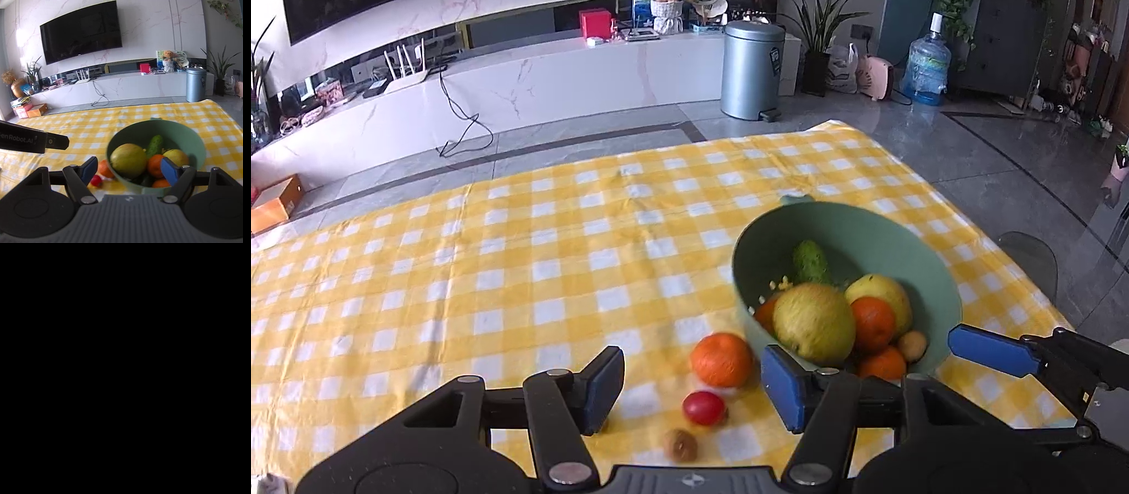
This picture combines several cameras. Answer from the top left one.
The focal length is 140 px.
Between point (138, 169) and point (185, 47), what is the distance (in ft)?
6.353

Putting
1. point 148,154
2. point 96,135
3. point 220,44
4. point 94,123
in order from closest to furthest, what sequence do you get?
1. point 148,154
2. point 96,135
3. point 94,123
4. point 220,44

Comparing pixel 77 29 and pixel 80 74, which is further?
pixel 80 74

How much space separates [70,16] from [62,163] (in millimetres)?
1960

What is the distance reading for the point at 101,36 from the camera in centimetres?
156.7

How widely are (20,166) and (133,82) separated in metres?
1.556

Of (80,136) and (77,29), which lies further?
(77,29)

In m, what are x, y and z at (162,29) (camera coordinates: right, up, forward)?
(0.528, 1.231, 1.507)

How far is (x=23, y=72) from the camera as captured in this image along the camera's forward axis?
182.8 cm

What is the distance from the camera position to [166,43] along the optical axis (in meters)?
1.605

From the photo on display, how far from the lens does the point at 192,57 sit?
1633 millimetres

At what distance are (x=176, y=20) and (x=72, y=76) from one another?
171.5cm

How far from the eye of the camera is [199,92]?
1.393 meters

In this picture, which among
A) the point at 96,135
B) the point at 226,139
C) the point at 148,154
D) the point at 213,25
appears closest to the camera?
the point at 148,154

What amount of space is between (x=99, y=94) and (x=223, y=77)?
5.733ft

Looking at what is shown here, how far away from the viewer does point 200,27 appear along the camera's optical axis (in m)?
1.384

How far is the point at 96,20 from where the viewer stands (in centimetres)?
145.4

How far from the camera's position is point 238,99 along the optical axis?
145.4 centimetres

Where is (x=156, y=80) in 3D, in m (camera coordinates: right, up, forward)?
(0.426, 0.511, 1.651)

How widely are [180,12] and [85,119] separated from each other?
1885 millimetres

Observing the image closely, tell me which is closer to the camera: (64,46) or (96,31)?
(96,31)

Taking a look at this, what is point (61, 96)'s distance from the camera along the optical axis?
189.7 centimetres

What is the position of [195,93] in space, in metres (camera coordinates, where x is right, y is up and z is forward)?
(0.834, 0.326, 1.420)
